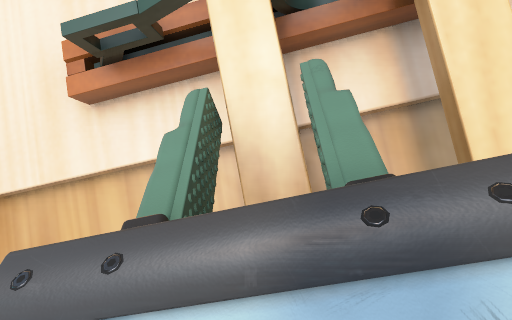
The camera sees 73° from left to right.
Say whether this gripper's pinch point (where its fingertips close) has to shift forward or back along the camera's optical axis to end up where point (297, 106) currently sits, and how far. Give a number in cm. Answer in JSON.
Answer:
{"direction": "forward", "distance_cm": 7.2}

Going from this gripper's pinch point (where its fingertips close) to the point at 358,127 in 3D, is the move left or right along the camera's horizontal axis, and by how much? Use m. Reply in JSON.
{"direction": "right", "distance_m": 0.028}

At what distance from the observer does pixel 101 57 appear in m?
0.22

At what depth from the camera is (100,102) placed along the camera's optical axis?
0.814 ft

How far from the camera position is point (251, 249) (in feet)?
0.20

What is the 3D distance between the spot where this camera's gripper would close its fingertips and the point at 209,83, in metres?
0.09

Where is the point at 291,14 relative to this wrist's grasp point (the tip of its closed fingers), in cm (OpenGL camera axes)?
(2.0, 5.9, -5.6)

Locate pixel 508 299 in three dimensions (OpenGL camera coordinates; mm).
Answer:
(32, -18, -43)

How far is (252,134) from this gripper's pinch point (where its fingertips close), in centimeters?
1.9

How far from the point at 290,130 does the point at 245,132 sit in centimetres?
1.9

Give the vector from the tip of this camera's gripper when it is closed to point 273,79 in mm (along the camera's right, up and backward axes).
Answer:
(6, 5, 6)

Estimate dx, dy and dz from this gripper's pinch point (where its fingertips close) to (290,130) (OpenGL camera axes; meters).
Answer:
(0.013, -0.016, 0.009)

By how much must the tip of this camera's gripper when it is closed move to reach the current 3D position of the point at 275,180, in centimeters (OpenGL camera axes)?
(0.7, -3.7, 1.0)

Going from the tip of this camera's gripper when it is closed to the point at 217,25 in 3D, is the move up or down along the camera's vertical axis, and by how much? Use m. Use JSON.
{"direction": "up", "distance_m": 0.031}

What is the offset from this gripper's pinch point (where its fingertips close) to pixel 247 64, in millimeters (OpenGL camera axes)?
(-5, 12, 3)

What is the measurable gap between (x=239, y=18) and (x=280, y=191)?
7.7 centimetres

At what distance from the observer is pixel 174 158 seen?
11.1 cm

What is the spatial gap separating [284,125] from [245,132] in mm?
17

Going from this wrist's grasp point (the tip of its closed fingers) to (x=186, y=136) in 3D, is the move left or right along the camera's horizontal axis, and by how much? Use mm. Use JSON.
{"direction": "left", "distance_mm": 25}

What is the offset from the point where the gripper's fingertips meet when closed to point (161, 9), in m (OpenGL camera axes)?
(-0.051, 0.051, -0.030)
